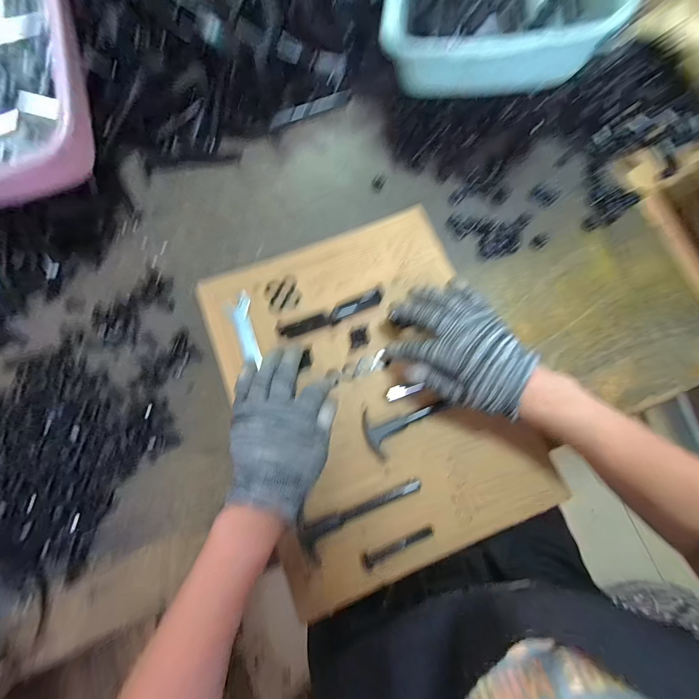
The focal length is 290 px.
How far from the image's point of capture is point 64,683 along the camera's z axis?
0.375 metres

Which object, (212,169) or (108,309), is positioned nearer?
(108,309)

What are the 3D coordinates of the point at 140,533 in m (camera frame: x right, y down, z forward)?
(-0.218, 0.193, 0.309)

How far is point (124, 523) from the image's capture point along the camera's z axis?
310 mm

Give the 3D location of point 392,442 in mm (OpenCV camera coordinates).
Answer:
(47, 102, 323)

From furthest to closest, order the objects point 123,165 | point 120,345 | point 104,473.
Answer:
point 123,165, point 120,345, point 104,473

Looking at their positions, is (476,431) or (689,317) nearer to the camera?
(476,431)

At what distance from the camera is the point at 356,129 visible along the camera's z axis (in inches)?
16.83

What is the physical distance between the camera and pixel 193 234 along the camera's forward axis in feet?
1.250

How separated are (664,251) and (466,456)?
1.242 ft

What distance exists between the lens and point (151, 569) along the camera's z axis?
0.298m

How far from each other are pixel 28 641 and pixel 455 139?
0.709 metres

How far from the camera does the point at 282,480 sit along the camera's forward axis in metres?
0.245

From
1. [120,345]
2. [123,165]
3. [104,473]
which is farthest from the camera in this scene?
[123,165]

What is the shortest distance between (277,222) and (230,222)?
0.060 metres

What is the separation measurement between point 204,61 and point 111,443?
483 mm

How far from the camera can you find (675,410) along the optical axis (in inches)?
36.54

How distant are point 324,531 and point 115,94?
0.591 m

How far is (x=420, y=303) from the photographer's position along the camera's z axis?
0.301 meters

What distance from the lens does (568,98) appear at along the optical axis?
15.10 inches

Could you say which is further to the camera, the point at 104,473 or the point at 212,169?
the point at 212,169

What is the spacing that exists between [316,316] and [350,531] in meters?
0.234

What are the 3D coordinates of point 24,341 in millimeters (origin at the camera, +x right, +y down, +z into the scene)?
(-390, -9, 353)
